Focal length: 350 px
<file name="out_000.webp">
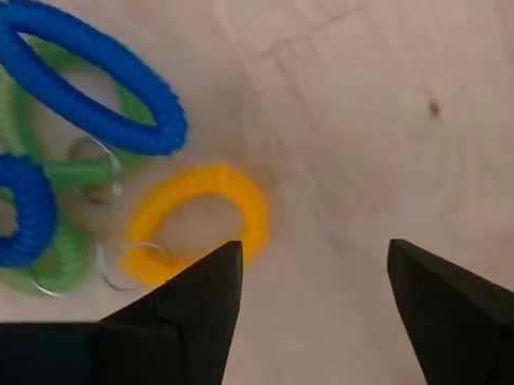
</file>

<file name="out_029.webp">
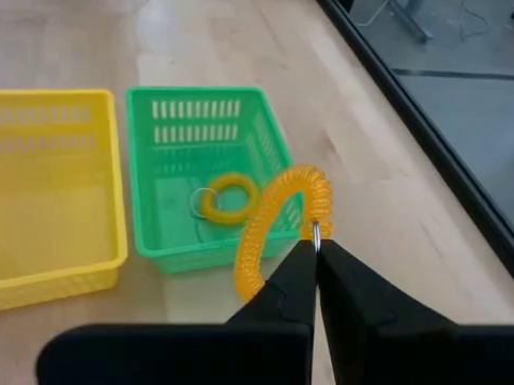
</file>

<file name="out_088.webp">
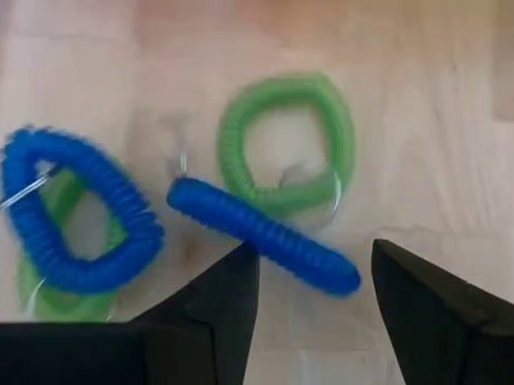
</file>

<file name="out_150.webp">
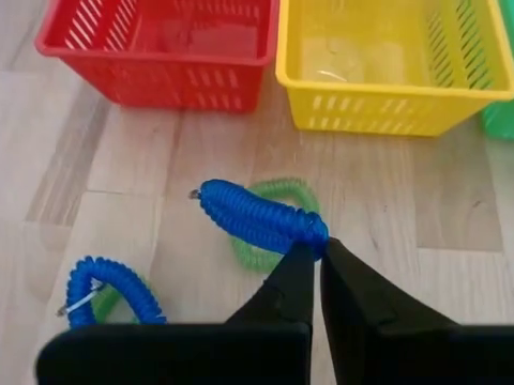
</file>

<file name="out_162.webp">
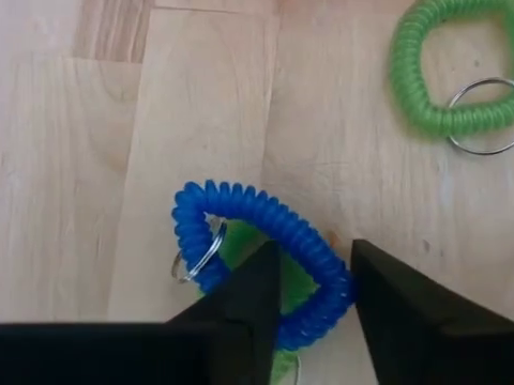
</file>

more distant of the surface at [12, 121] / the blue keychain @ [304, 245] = the surface at [12, 121]
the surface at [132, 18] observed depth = 12.5 cm
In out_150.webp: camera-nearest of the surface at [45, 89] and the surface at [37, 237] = the surface at [37, 237]
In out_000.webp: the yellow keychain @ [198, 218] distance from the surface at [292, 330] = 6.2 cm
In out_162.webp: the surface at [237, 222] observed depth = 10.9 cm
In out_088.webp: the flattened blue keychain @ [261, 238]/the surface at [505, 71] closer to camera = the flattened blue keychain @ [261, 238]
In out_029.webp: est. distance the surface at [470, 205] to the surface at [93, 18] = 47.0 cm
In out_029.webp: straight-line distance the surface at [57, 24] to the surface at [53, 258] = 30.1 cm
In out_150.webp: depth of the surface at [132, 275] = 16.0 cm
